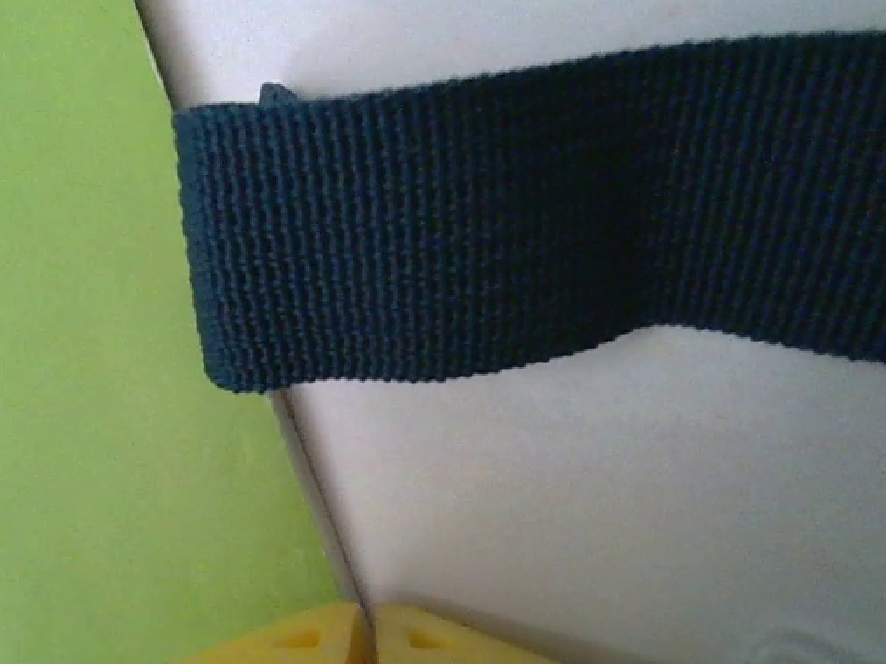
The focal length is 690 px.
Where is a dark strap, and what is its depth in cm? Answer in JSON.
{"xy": [533, 217], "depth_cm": 5.8}
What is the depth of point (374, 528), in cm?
9.2
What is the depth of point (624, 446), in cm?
6.9
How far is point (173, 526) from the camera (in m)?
0.10
